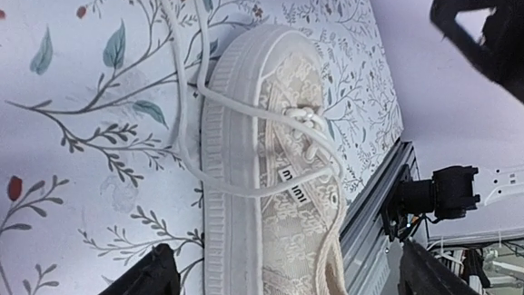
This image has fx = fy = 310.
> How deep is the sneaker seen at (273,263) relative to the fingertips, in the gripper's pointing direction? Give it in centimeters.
About 4.3 centimeters, forward only.
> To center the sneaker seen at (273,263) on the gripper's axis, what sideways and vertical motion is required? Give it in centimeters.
To center the sneaker seen at (273,263) on the tool axis, the gripper moves 0.8 centimeters to the left and 6.2 centimeters down.
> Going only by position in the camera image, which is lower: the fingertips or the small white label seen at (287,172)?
The fingertips are lower in the camera image.
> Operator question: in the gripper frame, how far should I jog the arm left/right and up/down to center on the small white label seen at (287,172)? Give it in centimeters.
It's 0.1 centimeters to the left and 2.6 centimeters down in the gripper's frame.
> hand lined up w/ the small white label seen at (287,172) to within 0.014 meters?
No
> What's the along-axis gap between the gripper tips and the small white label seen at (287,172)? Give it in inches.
About 3.3 inches.
